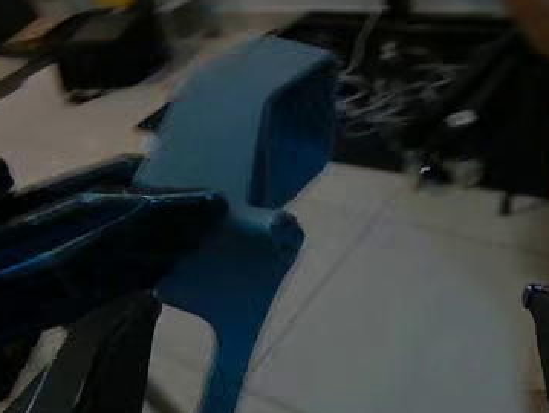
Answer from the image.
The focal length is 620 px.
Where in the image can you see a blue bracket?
(x=242, y=162)
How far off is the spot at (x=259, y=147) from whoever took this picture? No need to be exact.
Close to 152 millimeters.
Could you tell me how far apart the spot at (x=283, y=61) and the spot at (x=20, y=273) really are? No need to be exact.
Around 83 millimeters, point to point.
